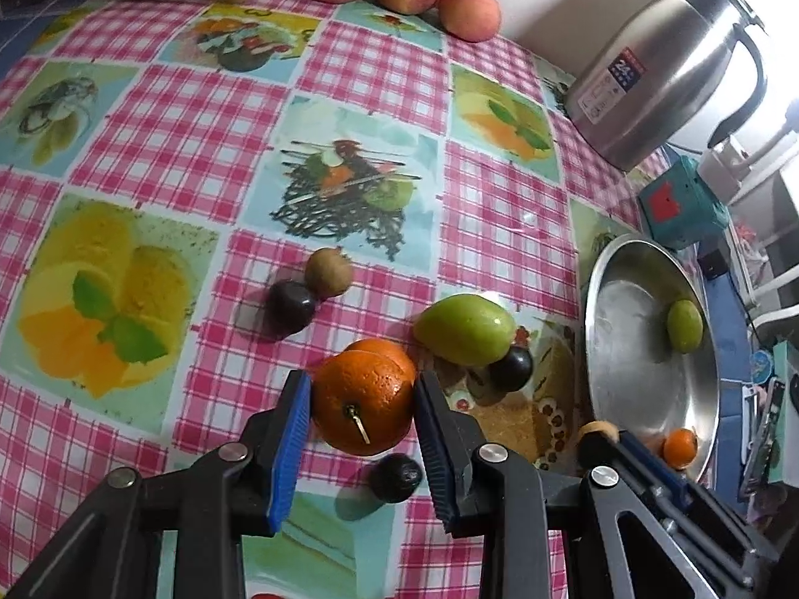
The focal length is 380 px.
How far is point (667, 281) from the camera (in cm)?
27.3
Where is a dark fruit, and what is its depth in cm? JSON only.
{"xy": [393, 477], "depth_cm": 15.7}
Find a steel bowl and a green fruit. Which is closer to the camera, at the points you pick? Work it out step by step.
Steel bowl: pixel (647, 387), depth ≈ 24.2 cm
Green fruit: pixel (466, 330), depth ≈ 18.0 cm
Compare the depths: 18.0 < 24.2
Closer: green fruit
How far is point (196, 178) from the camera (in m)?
0.208
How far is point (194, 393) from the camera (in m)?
0.166
